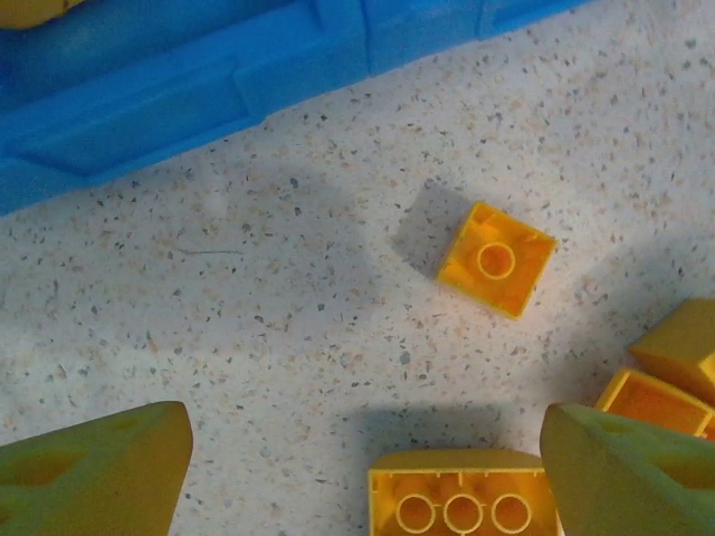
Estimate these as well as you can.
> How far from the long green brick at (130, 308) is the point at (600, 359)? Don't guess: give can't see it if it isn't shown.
can't see it
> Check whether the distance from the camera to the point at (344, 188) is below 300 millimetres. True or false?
true
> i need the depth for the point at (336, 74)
144 millimetres
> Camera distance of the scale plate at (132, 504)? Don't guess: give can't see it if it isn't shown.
can't see it
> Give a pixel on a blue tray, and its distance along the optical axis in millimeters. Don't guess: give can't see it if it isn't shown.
(169, 112), 136 millimetres
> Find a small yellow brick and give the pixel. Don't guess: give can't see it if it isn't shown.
(497, 260)
